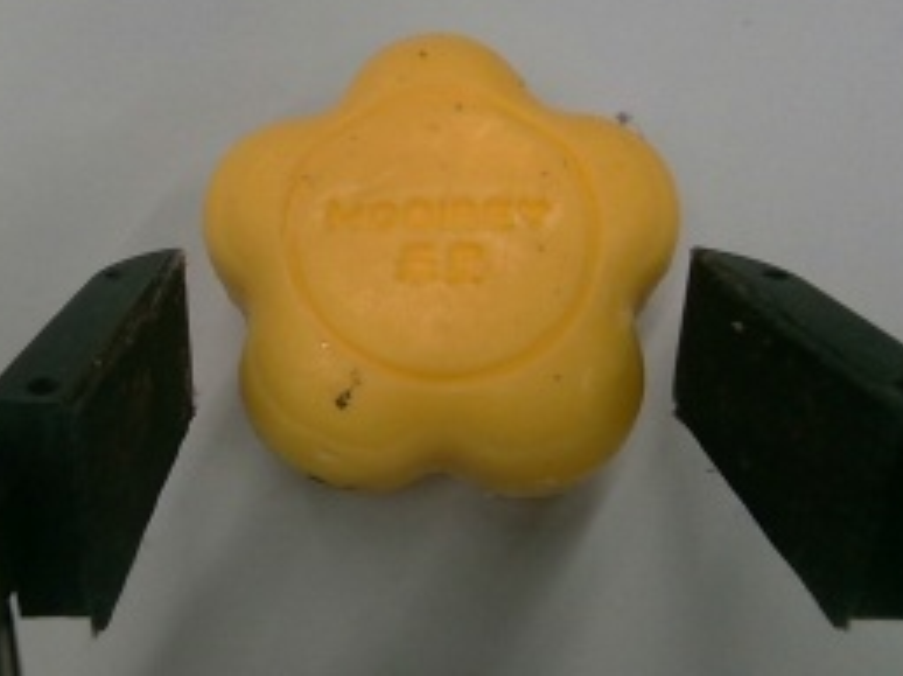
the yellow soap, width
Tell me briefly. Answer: It measures about 5.8 cm.
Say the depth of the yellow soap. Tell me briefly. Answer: I'd say 9.6 cm.
